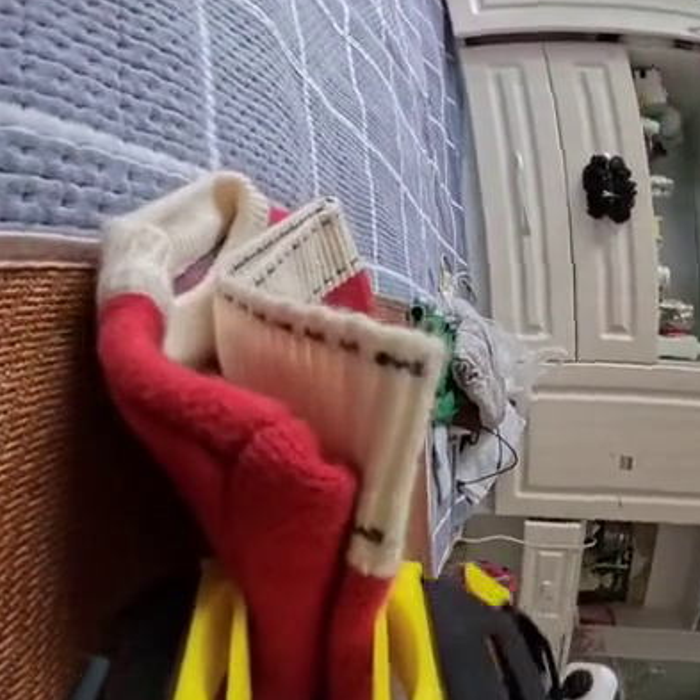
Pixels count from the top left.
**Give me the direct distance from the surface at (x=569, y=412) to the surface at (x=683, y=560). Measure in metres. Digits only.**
2.14

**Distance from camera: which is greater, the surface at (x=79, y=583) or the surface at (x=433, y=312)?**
surface at (x=433, y=312)

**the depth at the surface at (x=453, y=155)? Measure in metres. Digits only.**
2.45

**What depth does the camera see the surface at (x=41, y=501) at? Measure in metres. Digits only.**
0.23

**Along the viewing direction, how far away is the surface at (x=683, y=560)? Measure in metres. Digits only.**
3.31

